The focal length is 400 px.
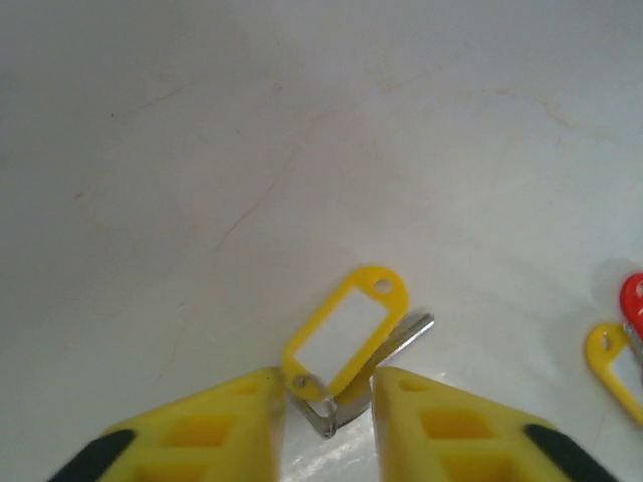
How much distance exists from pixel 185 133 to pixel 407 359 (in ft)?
0.342

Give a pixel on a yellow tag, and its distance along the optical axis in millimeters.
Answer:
(348,331), 130 millimeters

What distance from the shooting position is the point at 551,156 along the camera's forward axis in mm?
147

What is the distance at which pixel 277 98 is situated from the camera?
131 millimetres

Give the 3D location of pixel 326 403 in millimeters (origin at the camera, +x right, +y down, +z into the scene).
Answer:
(1, 51, 124)

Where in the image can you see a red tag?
[632,299]

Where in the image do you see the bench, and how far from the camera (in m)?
(302,151), 0.131 m

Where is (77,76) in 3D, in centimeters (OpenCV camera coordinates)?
(-7.6, -5.1, 12.1)

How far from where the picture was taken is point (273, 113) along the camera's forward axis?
13.1 centimetres

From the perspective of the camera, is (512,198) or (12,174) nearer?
(12,174)

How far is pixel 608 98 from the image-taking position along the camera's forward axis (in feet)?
0.503

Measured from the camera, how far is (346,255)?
0.433ft

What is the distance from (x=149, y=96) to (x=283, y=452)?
12.1 cm

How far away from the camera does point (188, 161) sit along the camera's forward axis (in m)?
0.125

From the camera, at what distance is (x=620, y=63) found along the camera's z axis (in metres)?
0.155

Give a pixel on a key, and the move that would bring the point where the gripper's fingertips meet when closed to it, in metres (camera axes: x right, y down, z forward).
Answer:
[408,333], offset (0.028, -0.003, 0.040)

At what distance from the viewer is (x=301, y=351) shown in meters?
0.127

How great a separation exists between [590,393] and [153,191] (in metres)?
0.169

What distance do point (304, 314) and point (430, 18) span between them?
0.377 feet

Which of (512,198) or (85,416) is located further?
(512,198)
